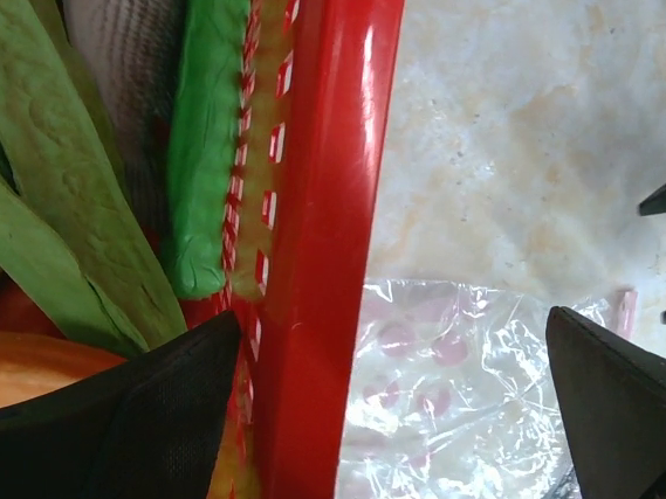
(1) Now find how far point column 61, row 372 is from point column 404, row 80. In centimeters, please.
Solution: 24.9 centimeters
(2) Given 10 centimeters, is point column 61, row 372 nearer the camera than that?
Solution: Nope
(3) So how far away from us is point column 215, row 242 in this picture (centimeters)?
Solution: 24.4 centimeters
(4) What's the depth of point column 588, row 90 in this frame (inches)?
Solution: 13.6 inches
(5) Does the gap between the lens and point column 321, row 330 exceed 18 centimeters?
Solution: Nope
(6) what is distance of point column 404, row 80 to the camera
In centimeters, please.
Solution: 32.6 centimeters
